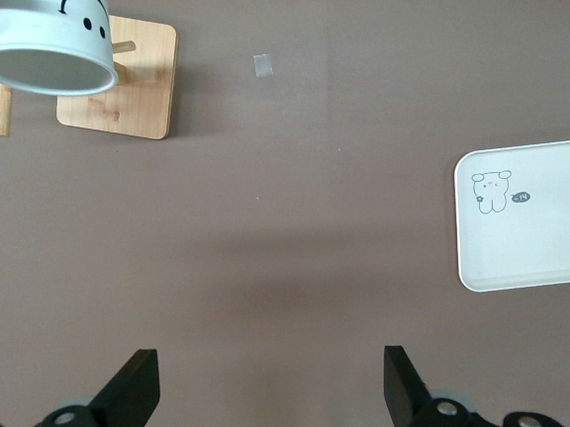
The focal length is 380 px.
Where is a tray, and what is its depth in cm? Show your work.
Position in the image: (533, 203)
Edges: (528, 146), (543, 284)
Size in the image = sqrt((543 - 528)^2 + (284 - 146)^2) = 139 px
Actual size ≈ 21.9 cm
Depth = focal length * actual size / size in the image = 380 * 21.9 / 139 = 59.9 cm
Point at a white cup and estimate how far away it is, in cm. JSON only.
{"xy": [43, 19], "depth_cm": 26.7}
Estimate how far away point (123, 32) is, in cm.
53.1
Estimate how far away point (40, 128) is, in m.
0.563
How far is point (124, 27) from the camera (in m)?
0.530
